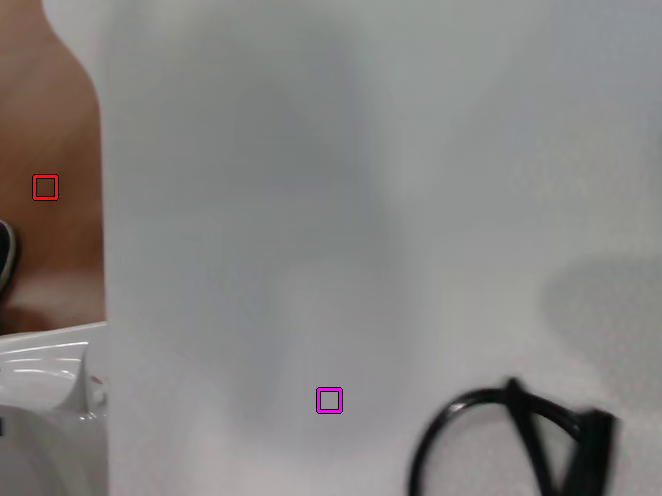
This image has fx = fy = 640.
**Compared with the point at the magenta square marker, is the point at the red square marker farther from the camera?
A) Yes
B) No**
A) Yes

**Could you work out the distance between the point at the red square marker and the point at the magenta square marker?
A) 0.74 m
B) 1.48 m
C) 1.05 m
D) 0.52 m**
C) 1.05 m

